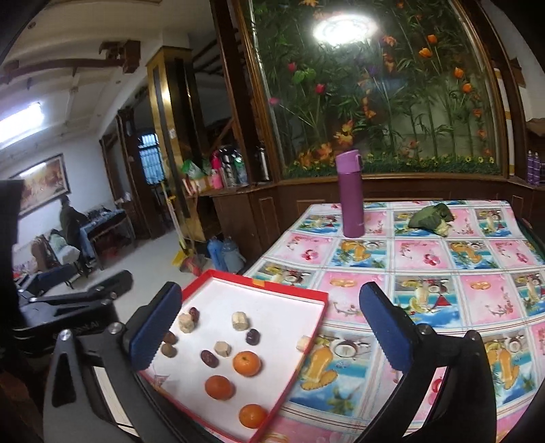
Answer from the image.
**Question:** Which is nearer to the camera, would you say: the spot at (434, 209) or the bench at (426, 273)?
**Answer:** The bench at (426, 273)

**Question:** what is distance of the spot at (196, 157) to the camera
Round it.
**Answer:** 214 cm

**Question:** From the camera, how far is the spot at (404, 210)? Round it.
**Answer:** 55 cm

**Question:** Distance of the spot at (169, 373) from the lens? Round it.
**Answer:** 22 cm

